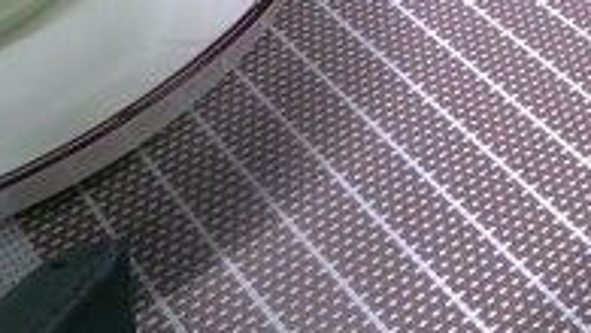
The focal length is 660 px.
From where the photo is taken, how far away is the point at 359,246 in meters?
0.11

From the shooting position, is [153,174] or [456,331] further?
[153,174]

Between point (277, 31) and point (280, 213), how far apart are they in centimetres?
4.5

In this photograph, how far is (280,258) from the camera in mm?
112

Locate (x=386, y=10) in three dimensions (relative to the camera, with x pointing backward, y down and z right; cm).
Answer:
(-14.6, -3.3, 2.0)

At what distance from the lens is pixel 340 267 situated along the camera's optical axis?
110 mm

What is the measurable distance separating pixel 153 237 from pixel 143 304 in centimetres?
1.3

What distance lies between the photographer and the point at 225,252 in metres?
0.11

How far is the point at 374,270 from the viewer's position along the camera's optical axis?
0.11m

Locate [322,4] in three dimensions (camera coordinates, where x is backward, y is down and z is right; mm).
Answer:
(-148, -35, 6)

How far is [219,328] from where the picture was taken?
105 mm

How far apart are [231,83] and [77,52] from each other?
1.18 inches

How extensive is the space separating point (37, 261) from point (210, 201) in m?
0.03

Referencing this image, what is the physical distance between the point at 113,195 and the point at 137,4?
0.04 meters

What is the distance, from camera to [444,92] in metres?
0.13

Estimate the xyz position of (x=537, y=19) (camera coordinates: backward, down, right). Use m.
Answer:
(-0.144, -0.032, 0.053)

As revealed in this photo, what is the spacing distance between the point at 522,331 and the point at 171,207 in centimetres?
6.4

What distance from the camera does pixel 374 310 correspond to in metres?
0.11

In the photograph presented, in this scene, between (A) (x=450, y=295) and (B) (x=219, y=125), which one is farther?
(B) (x=219, y=125)

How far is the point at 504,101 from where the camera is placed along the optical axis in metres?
0.13

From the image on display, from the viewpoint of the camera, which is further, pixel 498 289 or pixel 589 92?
pixel 589 92
